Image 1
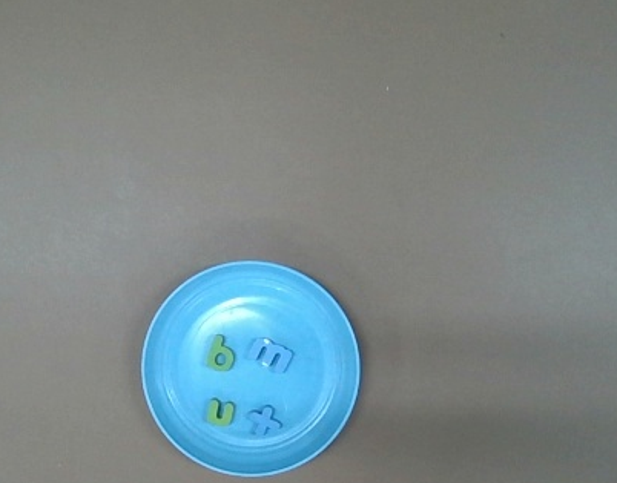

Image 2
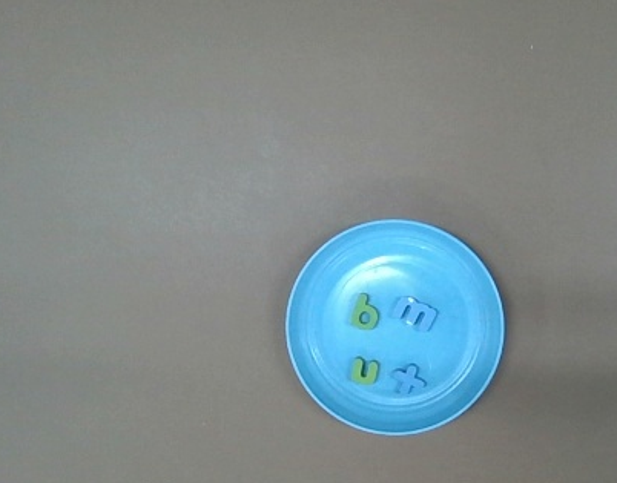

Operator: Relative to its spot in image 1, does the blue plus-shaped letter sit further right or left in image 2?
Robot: right
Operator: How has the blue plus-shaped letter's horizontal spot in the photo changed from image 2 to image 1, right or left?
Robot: left
